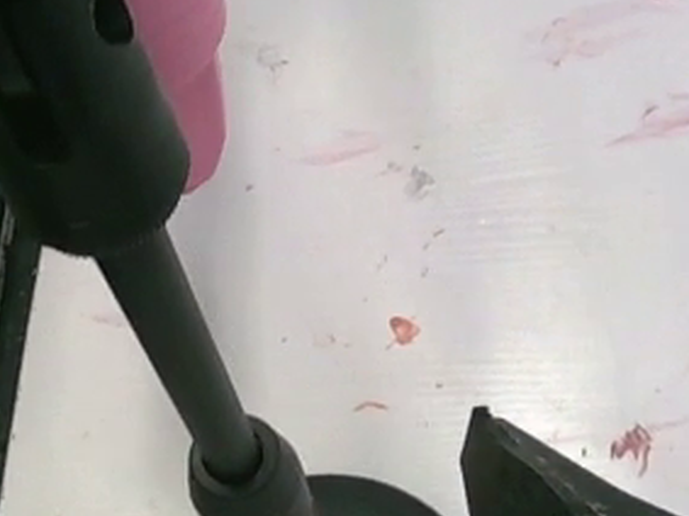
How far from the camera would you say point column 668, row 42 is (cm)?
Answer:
44.4 cm
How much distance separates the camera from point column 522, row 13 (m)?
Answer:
0.467 m
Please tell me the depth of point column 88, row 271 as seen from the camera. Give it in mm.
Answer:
410 mm
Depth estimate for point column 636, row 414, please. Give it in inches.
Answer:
13.5 in
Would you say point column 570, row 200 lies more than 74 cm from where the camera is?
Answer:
nope
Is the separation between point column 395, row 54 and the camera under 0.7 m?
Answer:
yep
